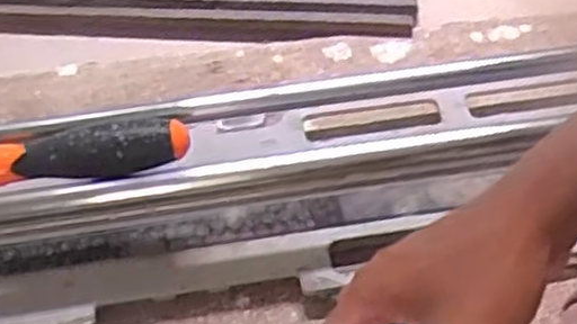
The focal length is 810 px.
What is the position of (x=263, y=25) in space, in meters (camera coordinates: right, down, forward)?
(-0.020, -0.107, 0.636)

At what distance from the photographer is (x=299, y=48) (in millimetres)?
620

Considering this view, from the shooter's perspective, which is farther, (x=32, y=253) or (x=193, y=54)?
(x=193, y=54)

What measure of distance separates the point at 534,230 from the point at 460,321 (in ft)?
0.159

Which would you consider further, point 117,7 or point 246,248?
point 117,7

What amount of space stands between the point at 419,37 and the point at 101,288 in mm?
306

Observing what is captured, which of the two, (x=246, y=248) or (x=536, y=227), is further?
(x=246, y=248)

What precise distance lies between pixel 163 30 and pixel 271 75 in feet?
0.340

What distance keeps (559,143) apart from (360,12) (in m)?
0.309

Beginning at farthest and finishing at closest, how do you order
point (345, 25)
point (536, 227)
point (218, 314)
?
point (345, 25) → point (218, 314) → point (536, 227)

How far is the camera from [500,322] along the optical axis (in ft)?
1.049

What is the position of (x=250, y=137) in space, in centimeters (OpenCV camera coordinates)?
(-2.5, -1.6, 54.2)

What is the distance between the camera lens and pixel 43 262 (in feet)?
1.587

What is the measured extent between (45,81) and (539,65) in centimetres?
35.7

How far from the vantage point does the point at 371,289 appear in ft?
1.179

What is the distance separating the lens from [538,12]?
2.084 ft

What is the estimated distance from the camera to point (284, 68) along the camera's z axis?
0.609 metres

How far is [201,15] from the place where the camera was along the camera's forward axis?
0.644 metres

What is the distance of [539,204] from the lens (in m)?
0.334

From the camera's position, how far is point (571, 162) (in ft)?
1.112

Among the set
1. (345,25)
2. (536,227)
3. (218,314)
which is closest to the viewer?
(536,227)

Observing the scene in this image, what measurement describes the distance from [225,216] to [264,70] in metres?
0.151

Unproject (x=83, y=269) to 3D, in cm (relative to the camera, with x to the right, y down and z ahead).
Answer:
(-12.1, 6.4, 47.8)
